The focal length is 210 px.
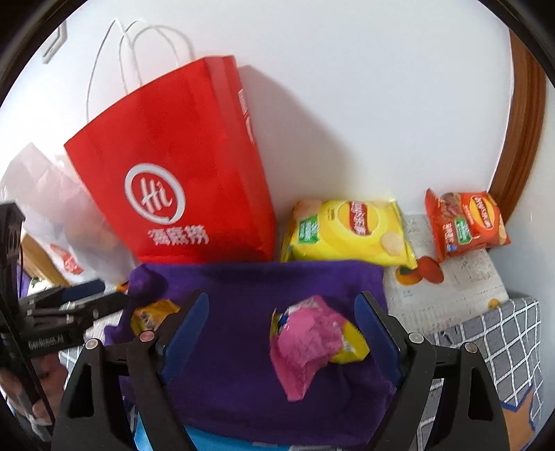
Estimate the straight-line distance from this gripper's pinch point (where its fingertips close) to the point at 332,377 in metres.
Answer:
0.129

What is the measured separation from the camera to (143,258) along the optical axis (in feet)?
0.963

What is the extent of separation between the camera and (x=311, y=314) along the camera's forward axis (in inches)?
7.27

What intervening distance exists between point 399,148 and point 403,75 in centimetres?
11.1

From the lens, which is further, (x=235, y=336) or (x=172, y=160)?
(x=235, y=336)

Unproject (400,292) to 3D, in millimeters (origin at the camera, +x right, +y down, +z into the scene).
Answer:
(155, 74, 244)

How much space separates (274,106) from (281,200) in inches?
5.81

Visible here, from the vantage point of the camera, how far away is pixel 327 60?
184 millimetres

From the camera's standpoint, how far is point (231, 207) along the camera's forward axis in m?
0.214

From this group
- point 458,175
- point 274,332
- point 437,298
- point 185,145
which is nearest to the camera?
point 185,145

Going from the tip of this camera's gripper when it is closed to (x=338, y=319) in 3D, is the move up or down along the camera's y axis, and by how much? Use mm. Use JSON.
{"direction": "down", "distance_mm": 45}

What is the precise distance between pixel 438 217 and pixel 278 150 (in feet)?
0.880

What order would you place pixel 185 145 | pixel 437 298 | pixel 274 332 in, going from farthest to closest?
pixel 437 298 > pixel 274 332 > pixel 185 145

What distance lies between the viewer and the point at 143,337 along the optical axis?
2.54 inches

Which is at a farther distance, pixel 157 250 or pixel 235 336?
pixel 157 250

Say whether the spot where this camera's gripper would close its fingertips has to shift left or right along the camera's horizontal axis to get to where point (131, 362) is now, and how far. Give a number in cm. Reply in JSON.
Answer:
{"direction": "left", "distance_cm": 5.3}

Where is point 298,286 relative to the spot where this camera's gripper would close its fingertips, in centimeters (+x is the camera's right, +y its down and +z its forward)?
(2.0, 2.5, 13.2)

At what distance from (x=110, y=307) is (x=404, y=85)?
398 millimetres

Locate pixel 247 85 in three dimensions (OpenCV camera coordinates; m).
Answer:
(-0.042, -0.184, 0.211)

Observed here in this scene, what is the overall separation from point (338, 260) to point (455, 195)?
25.6 centimetres

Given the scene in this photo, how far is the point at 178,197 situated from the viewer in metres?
0.208

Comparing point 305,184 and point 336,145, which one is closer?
point 336,145

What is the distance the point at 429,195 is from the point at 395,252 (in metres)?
0.143

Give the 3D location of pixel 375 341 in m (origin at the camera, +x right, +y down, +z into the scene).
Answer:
(0.041, 0.046, 0.079)

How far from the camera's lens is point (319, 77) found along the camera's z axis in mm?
201

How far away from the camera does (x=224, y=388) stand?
0.188 m

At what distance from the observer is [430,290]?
23.5 centimetres
